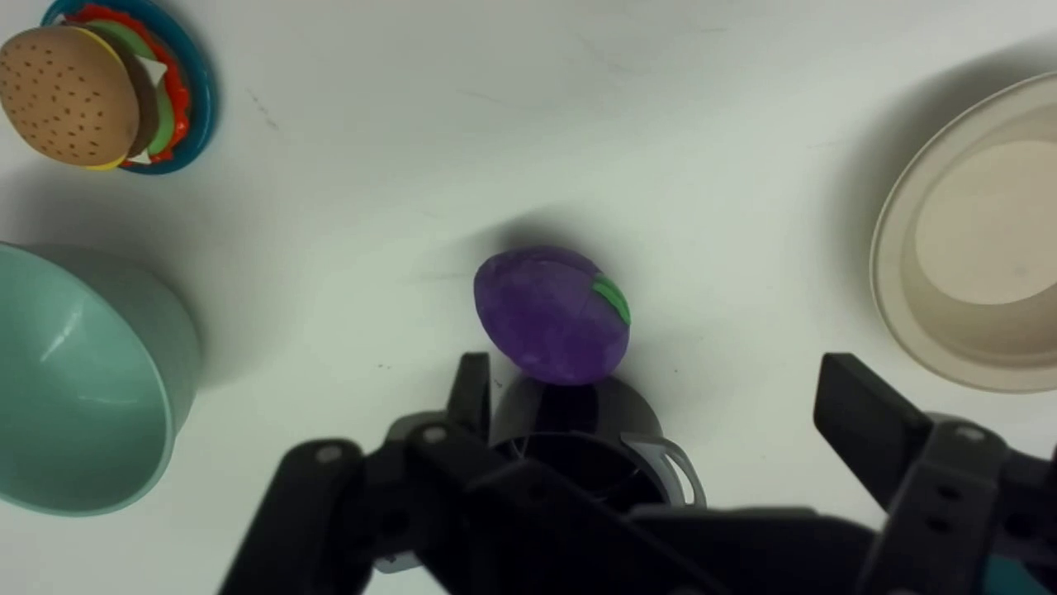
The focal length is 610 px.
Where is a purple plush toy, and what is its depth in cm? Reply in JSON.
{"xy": [549, 317], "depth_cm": 30.7}
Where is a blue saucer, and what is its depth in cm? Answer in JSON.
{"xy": [199, 92], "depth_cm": 32.8}
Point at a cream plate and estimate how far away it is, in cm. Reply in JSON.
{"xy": [983, 227], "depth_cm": 31.9}
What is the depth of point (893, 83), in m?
0.30
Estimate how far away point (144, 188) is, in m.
0.36
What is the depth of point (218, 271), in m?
0.38
